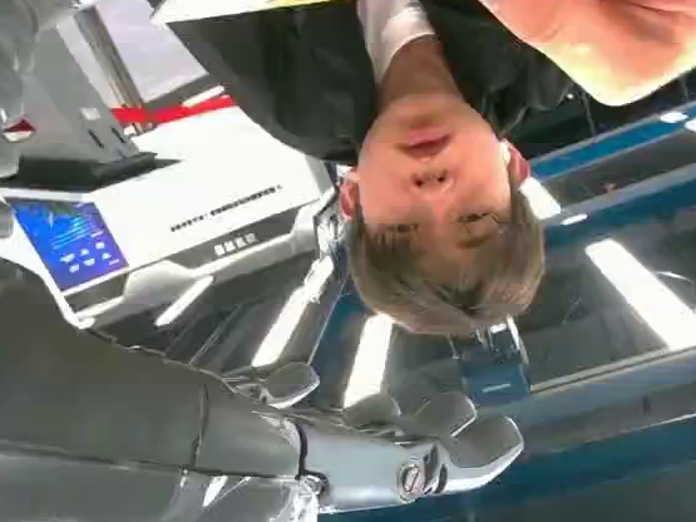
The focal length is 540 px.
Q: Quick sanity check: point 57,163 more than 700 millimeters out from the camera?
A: Yes
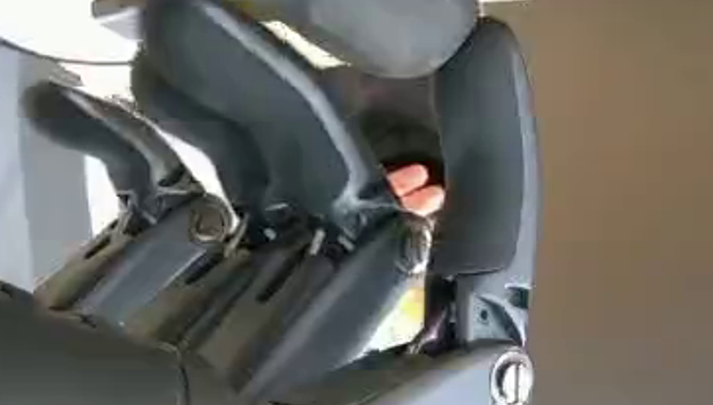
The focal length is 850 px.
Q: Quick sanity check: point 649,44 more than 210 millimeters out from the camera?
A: Yes
